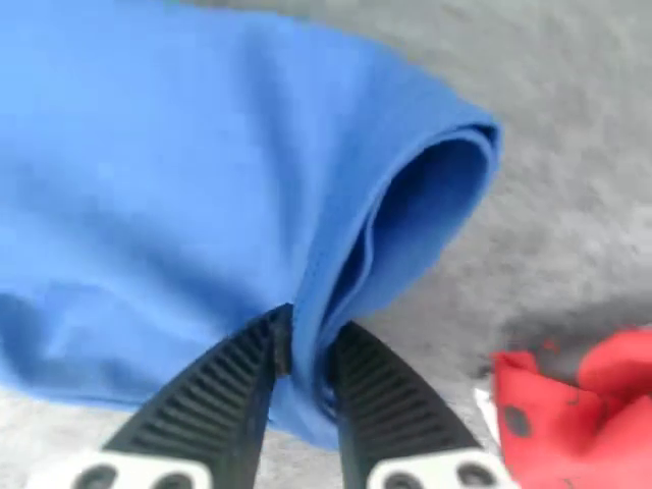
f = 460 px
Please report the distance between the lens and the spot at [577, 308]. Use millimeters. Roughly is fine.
161 mm.

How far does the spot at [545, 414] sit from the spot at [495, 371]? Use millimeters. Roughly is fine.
21 mm.

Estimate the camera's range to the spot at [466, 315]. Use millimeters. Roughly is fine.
166 mm.

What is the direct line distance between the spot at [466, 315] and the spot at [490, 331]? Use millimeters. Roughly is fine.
12 mm.

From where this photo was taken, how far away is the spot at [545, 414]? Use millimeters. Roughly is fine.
145 mm.

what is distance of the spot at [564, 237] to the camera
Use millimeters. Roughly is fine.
148 mm.

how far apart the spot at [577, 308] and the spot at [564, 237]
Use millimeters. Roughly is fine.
29 mm.

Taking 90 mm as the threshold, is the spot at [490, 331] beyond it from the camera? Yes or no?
Yes.

